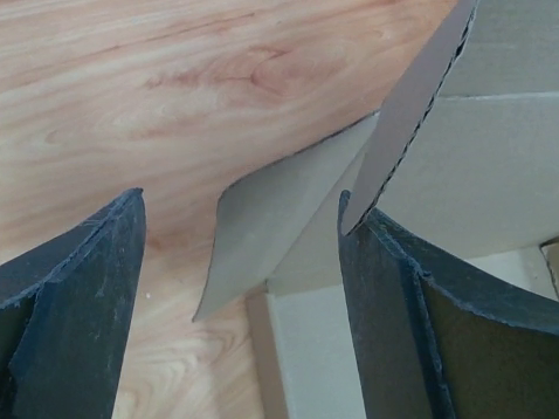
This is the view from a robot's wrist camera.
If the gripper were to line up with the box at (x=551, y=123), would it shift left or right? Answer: Easy: right.
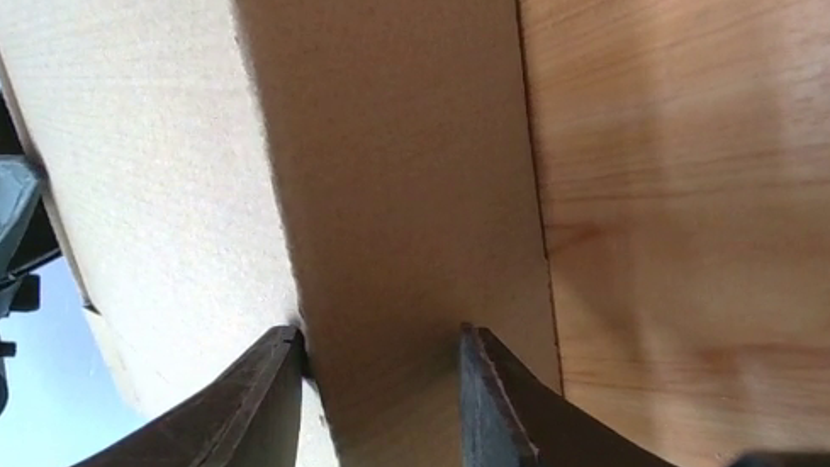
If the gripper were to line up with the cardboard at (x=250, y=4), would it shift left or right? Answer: Easy: left.
